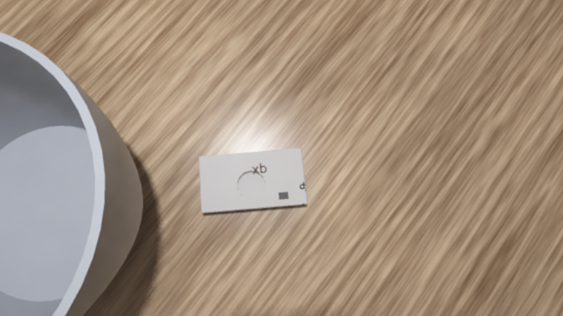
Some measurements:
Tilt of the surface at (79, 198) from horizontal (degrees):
0
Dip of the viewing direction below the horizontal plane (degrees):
80
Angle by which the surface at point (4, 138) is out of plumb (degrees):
17
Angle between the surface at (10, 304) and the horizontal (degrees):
73
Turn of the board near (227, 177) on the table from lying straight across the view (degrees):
5
